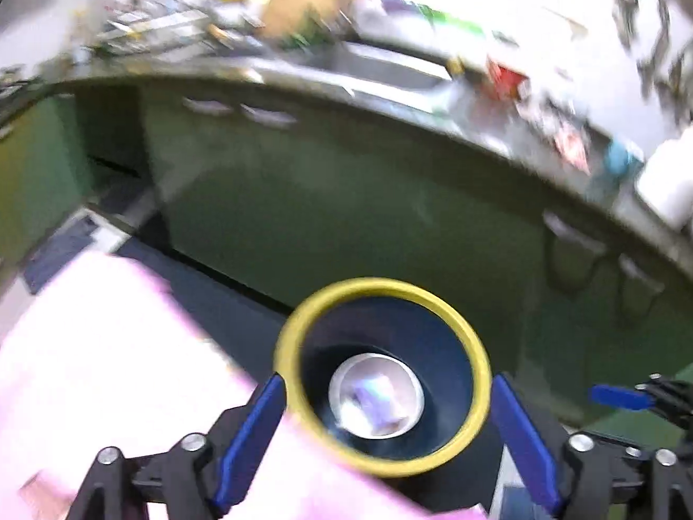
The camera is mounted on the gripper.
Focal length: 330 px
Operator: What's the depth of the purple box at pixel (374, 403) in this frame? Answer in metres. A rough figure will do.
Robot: Maybe 0.44 metres.
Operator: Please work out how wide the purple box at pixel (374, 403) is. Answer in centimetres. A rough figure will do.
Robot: roughly 5 centimetres
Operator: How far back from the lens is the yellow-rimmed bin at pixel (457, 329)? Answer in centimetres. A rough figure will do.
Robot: Roughly 40 centimetres from the viewpoint.
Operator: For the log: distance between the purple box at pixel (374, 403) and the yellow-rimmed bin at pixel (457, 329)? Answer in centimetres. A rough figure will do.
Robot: Estimated: 16 centimetres.
